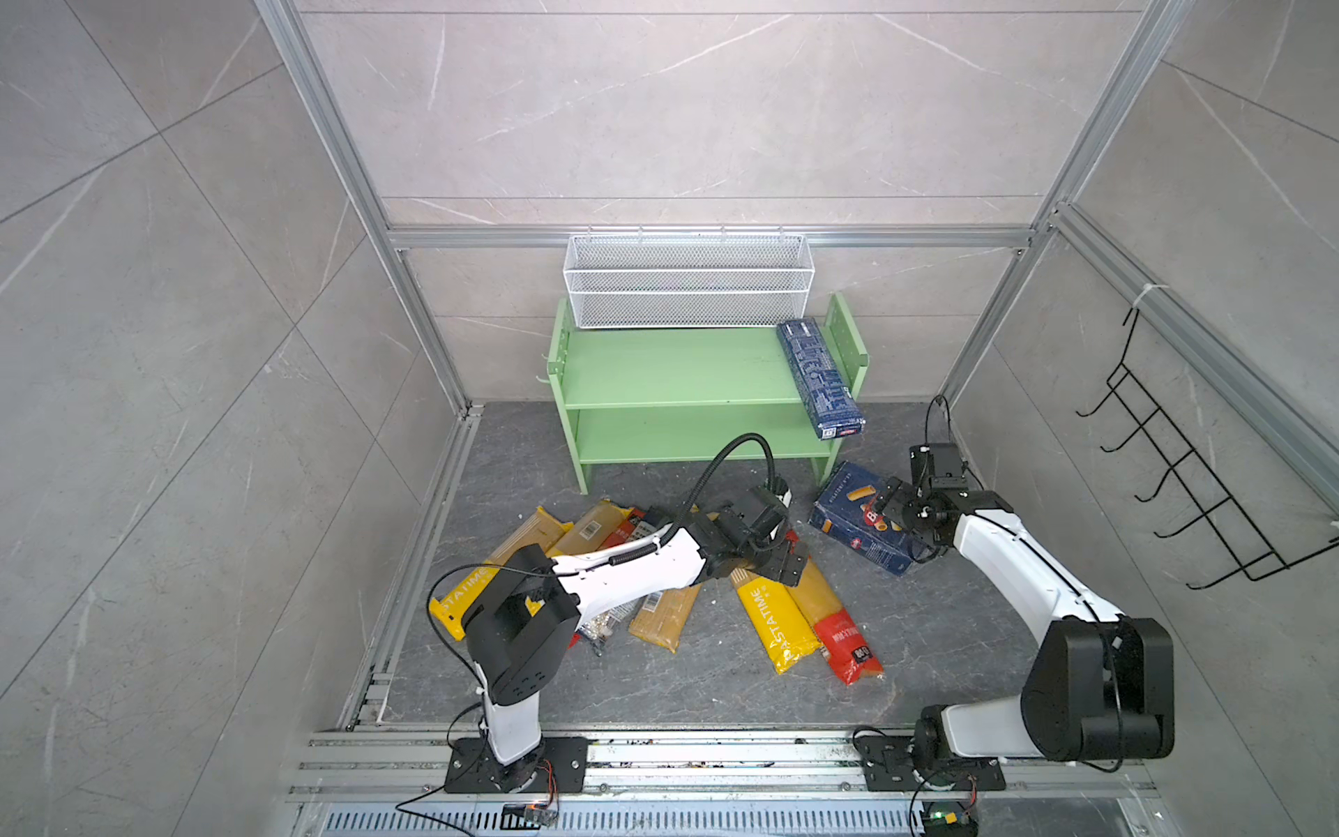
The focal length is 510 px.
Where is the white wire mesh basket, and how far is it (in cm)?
(604, 290), 101.9 cm
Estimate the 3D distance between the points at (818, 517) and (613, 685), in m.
0.478
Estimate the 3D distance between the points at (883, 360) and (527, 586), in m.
0.952
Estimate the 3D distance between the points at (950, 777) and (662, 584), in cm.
49.8
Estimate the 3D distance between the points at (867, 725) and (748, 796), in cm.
21.1
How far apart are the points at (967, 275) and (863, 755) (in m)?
0.890
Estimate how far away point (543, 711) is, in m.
0.802
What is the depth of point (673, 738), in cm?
78.3
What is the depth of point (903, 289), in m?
1.035
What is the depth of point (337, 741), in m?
0.784
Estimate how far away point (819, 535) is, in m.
0.999
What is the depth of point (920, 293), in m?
1.043
